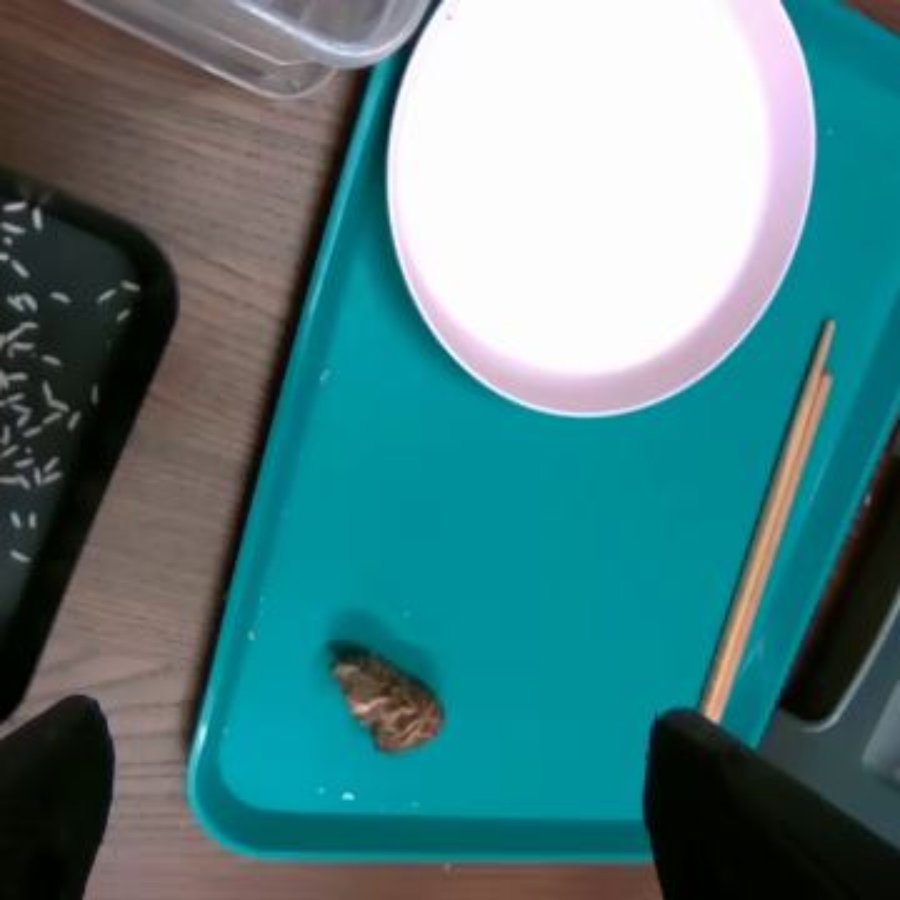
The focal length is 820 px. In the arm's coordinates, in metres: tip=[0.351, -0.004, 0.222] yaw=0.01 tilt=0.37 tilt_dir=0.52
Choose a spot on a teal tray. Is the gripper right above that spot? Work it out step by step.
Teal tray: at (493, 538)
Where the gripper would land: (183, 382)
Error right in the picture ≈ 0.131 m
Error up in the picture ≈ -0.078 m
Picture right, in the arm's axes = (cos(yaw), sin(yaw)) = (cos(0.01), sin(0.01)) = (1.000, 0.010)
Picture up, in the arm's axes = (-sin(yaw), cos(yaw)) = (-0.010, 1.000)
Move = error right × picture right + error up × picture up = 0.131 × (1.000, 0.010) + (-0.078) × (-0.010, 1.000) = (0.132, -0.077) m
Target = tip + move = (0.351, -0.004) + (0.132, -0.077) = (0.483, -0.081) m
Length of the move = √(0.132² + (-0.077)²) = 0.153 m
Lined up (within 0.02 m)? 0.153 ≥ 0.02, so no
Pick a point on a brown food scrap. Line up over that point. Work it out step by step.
Brown food scrap: at (393, 703)
Where the gripper would land: (183, 382)
Error right in the picture ≈ 0.076 m
Error up in the picture ≈ -0.137 m
Picture right, in the arm's axes = (cos(yaw), sin(yaw)) = (cos(0.01), sin(0.01)) = (1.000, 0.010)
Picture up, in the arm's axes = (-sin(yaw), cos(yaw)) = (-0.010, 1.000)
Move = error right × picture right + error up × picture up = 0.076 × (1.000, 0.010) + (-0.137) × (-0.010, 1.000) = (0.077, -0.136) m
Target = tip + move = (0.351, -0.004) + (0.077, -0.136) = (0.428, -0.140) m
Length of the move = √(0.077² + (-0.136)²) = 0.156 m
Lined up before the move (within 0.02 m)? 0.156 ≥ 0.02, so no
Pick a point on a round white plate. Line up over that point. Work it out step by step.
Round white plate: at (598, 173)
Where the gripper would land: (183, 382)
Error right in the picture ≈ 0.166 m
Error up in the picture ≈ 0.077 m
Picture right, in the arm's axes = (cos(yaw), sin(yaw)) = (cos(0.01), sin(0.01)) = (1.000, 0.010)
Picture up, in the arm's axes = (-sin(yaw), cos(yaw)) = (-0.010, 1.000)
Move = error right × picture right + error up × picture up = 0.166 × (1.000, 0.010) + 0.077 × (-0.010, 1.000) = (0.165, 0.079) m
Target = tip + move = (0.351, -0.004) + (0.165, 0.079) = (0.516, 0.075) m
Length of the move = √(0.165² + 0.079²) = 0.183 m
Lined up before the move (within 0.02 m)? 0.183 ≥ 0.02, so no
